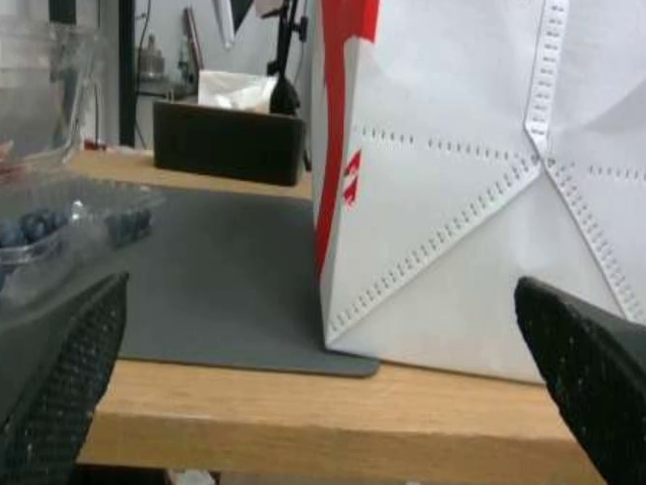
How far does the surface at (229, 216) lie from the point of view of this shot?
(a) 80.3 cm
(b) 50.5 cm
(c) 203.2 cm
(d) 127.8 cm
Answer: b
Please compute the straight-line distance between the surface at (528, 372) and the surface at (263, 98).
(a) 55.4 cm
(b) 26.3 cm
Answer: a
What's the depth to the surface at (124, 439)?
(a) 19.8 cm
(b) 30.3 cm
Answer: a
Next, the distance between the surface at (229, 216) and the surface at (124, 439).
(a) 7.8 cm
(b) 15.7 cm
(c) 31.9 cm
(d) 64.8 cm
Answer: c
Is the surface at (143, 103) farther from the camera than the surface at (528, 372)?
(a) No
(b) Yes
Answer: b
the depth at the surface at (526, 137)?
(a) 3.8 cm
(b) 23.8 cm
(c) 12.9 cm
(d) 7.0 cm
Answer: b
